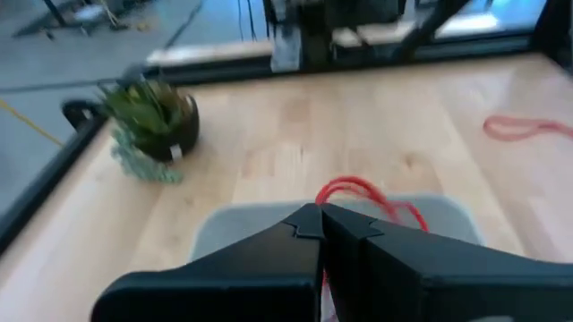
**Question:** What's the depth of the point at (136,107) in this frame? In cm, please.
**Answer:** 31.2 centimeters or so.

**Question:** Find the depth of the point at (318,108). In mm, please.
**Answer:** Looks like 434 millimeters.

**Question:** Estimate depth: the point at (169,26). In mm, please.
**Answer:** Close to 3258 millimeters.

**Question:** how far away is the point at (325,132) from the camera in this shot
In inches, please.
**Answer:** I'd estimate 15.5 inches.

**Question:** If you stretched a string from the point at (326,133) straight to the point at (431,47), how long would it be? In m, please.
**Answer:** Approximately 0.261 meters.

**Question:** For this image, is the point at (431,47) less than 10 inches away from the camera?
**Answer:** no

